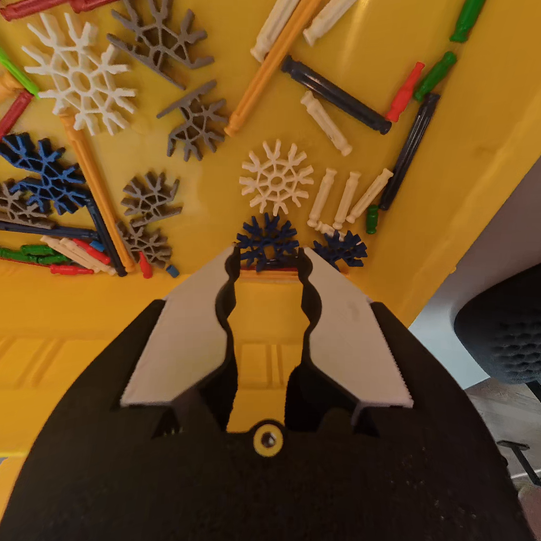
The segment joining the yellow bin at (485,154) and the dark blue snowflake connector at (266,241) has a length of 4.1 inches.
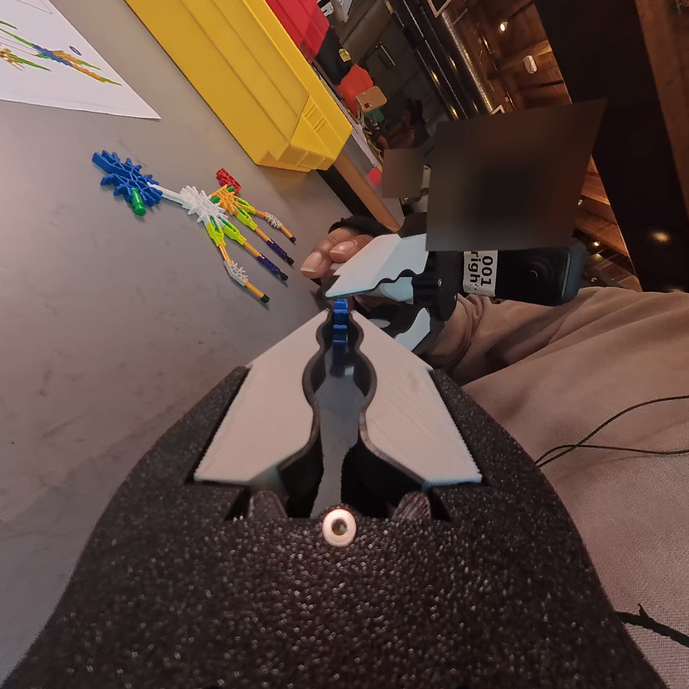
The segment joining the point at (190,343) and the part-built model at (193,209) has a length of 4.7 inches.
